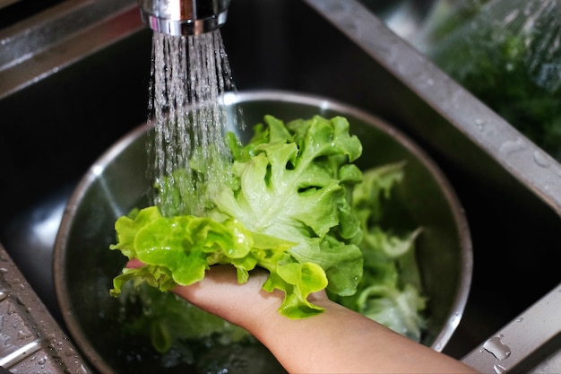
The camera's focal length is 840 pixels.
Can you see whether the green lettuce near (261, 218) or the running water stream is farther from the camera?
the running water stream
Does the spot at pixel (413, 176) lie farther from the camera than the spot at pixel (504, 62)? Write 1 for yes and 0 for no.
0
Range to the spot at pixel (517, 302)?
28.5 inches
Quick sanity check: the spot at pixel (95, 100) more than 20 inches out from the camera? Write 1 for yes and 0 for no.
1
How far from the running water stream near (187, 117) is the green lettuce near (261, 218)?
5.4 inches
